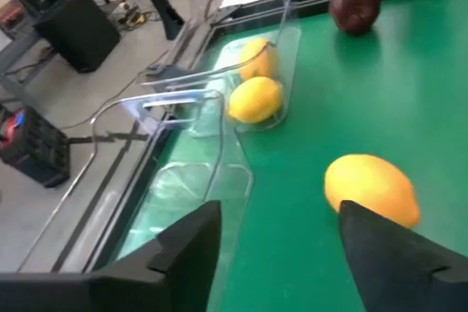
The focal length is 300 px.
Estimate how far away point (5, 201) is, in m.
2.134
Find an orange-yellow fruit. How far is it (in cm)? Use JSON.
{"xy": [262, 66], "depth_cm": 39.1}
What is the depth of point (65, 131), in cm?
244.7
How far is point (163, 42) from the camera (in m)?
2.837
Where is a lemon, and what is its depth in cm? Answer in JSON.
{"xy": [256, 96], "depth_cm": 35.8}
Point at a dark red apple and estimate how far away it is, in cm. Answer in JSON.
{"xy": [353, 24], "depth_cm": 39.9}
